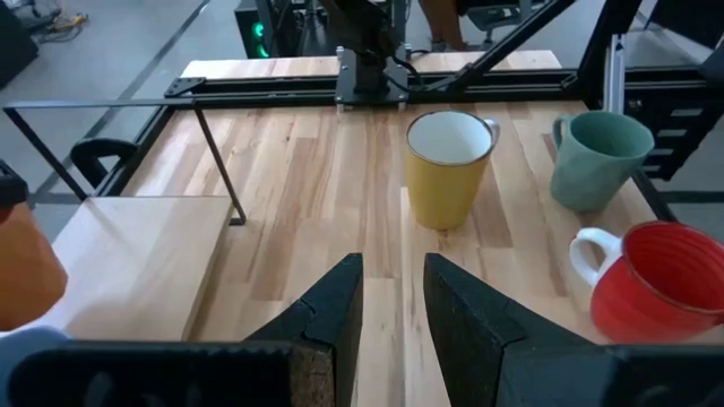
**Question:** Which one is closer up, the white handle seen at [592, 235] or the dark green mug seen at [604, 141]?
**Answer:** the white handle

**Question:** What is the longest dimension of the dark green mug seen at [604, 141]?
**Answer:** 118 mm

